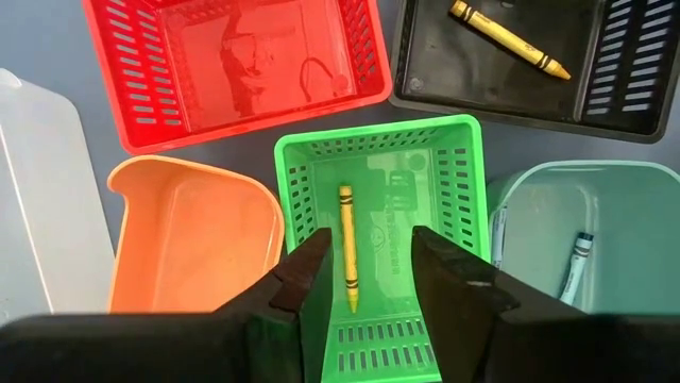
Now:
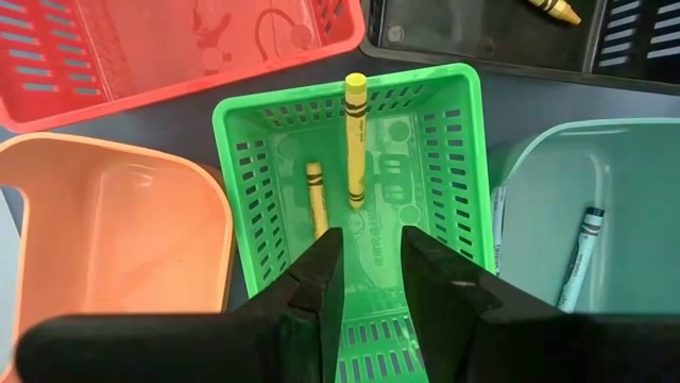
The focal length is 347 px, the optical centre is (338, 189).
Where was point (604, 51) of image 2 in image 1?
[590, 102]
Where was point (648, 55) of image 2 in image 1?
[623, 109]
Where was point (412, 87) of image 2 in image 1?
[428, 130]
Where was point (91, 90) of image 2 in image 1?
[176, 121]
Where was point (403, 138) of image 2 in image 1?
[420, 168]
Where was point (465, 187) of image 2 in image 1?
[469, 211]
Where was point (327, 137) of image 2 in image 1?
[357, 165]
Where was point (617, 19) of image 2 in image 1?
[601, 77]
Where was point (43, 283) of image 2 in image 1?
[129, 271]
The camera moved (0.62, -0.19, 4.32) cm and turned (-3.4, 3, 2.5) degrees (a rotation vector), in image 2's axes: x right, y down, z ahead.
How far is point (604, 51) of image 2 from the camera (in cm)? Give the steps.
In image 1: (590, 102)
Lens distortion: small
Corrected for the turn = (590, 102) rotated by (3.4, -3, -2.5) degrees = (563, 73)
Disparity in x = 563 - 604 = -41 px
Pixels from centre = 563 - 338 = 225 px
Depth = (focal length * move right - pixels from centre * move ahead) / disparity = (347 * 0.62 - 225 * 4.32) / (-41) = (215.14 - 972) / (-41) = -756.86 / (-41) = 18.5 cm
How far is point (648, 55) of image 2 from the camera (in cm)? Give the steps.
In image 1: (623, 109)
Lens distortion: small
Corrected for the turn = (623, 109) rotated by (3.4, -3, -2.5) degrees = (594, 79)
Disparity in x = 594 - 648 = -54 px
Pixels from centre = 594 - 338 = 256 px
Depth = (focal length * move right - pixels from centre * move ahead) / disparity = (347 * 0.62 - 256 * 4.32) / (-54) = (215.14 - 1105.92) / (-54) = -890.78 / (-54) = 16.5 cm
